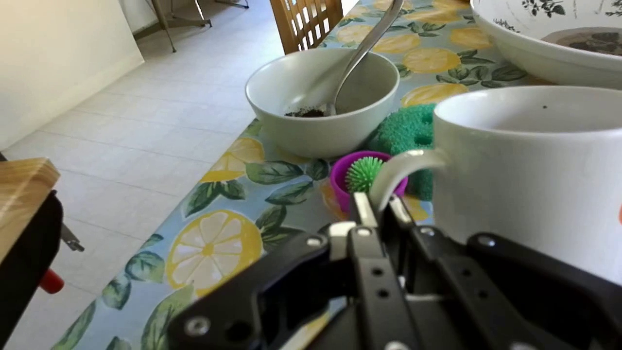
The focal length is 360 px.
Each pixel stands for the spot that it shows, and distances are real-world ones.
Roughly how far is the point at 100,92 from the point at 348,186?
254.6 cm

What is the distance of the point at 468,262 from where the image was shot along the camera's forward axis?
4.04 inches

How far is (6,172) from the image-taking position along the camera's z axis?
0.38 meters

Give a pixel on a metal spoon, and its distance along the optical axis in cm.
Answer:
(367, 41), 37.5 cm

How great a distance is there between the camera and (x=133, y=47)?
2.60 metres

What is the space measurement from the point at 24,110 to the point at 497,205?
2515 millimetres

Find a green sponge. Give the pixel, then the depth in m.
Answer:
[407, 127], 0.310 m

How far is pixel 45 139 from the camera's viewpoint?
6.343ft

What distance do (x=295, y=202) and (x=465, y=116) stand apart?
0.561 feet

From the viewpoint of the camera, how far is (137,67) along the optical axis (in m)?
2.58

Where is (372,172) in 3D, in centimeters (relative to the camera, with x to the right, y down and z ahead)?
(4.7, -0.2, 27.5)

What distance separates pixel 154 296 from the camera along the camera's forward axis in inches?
9.92

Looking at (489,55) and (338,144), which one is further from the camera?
(489,55)

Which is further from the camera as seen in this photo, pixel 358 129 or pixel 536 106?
pixel 358 129

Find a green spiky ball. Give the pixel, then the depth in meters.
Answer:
[364, 175], 0.274 meters

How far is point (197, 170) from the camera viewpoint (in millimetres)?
1596

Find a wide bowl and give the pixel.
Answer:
[529,56]

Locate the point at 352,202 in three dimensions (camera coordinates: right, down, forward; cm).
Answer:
(1.8, 1.2, 16.0)

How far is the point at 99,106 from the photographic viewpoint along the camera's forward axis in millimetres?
2182

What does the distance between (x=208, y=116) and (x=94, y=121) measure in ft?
2.25

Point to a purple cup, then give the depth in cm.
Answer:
[340, 189], 27.0 cm

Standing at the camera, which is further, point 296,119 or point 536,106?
point 296,119

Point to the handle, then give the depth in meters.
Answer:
(406, 162), 0.147 meters
